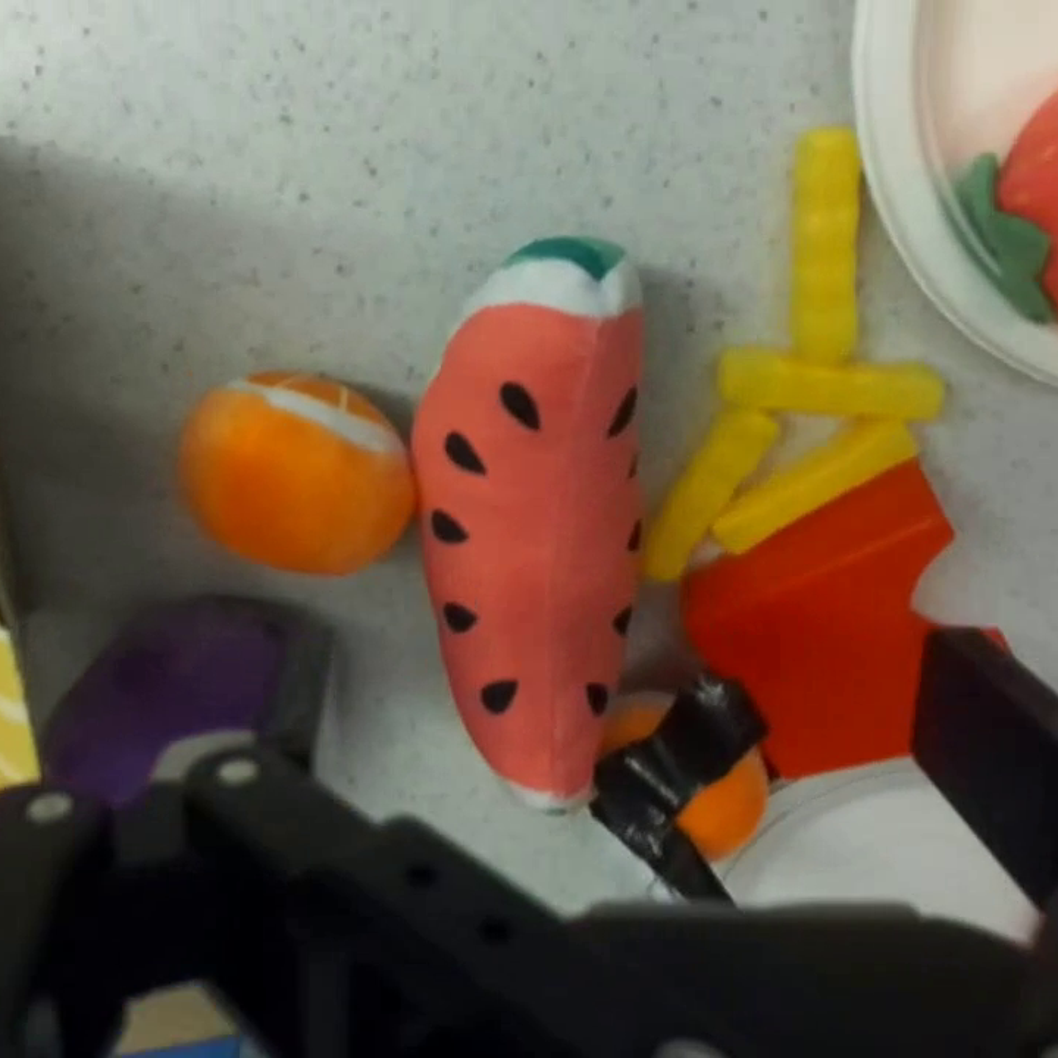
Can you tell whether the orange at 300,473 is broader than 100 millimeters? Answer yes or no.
no

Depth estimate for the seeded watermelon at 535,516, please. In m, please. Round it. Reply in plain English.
Looking through the camera, the seeded watermelon at 535,516 is about 0.23 meters away.

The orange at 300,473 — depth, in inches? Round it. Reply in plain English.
In camera coordinates, the orange at 300,473 has a depth of 9 inches.

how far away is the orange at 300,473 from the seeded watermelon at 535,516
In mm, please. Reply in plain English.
Between the seeded watermelon at 535,516 and the orange at 300,473, the distance is 53 millimeters.

